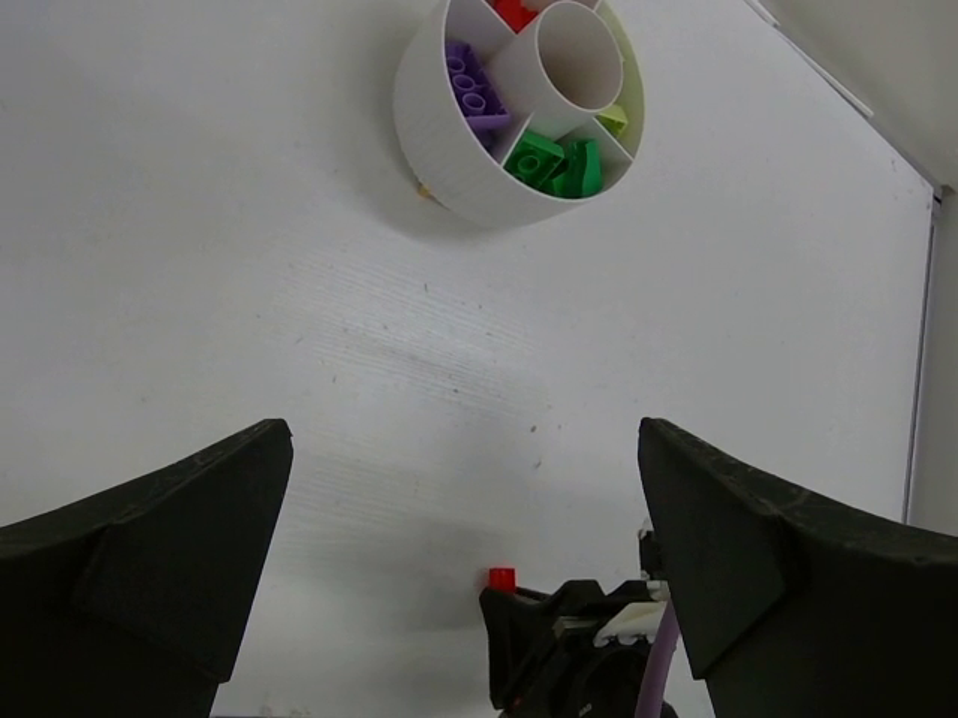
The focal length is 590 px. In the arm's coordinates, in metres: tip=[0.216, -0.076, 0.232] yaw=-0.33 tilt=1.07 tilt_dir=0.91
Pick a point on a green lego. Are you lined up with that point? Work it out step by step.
Green lego: at (536, 156)
Spot straight below the gripper: (281, 426)
Error right in the picture ≈ 0.126 m
Error up in the picture ≈ 0.159 m
Picture right, in the arm's axes = (cos(yaw), sin(yaw)) = (cos(-0.33), sin(-0.33)) = (0.946, -0.324)
Picture up, in the arm's axes = (-sin(yaw), cos(yaw)) = (0.324, 0.946)
Move = error right · picture right + error up · picture up = 0.126 · (0.946, -0.324) + 0.159 · (0.324, 0.946) = (0.171, 0.110) m
Goal = tip + move = (0.216, -0.076) + (0.171, 0.110) = (0.387, 0.034) m
Length of the move = √(0.171² + 0.110²) = 0.203 m
Lined up (within 0.02 m)? 0.203 ≥ 0.02, so no
